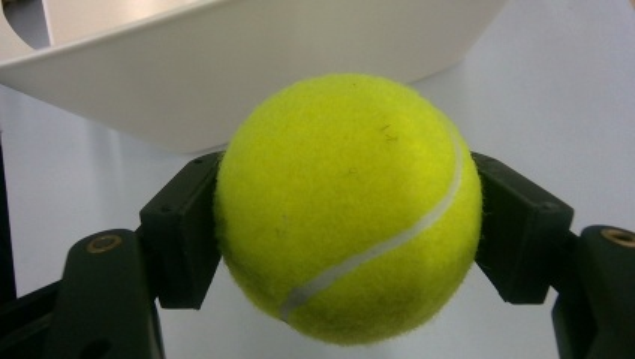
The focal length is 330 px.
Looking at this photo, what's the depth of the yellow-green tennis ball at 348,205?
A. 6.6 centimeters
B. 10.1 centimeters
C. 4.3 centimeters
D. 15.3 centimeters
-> A. 6.6 centimeters
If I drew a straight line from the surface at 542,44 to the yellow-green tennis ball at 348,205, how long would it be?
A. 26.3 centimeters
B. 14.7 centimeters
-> A. 26.3 centimeters
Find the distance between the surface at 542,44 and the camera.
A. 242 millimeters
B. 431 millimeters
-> A. 242 millimeters
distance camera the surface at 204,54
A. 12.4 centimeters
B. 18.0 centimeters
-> A. 12.4 centimeters
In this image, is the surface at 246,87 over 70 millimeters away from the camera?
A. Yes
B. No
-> A. Yes
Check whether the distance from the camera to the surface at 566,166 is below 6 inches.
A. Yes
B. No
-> B. No
